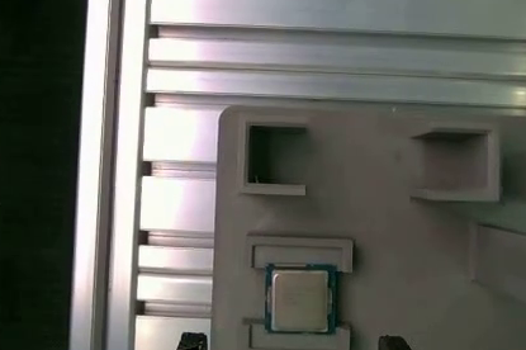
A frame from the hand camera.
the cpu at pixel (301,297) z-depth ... 26.4cm
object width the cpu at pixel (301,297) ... 3.8cm
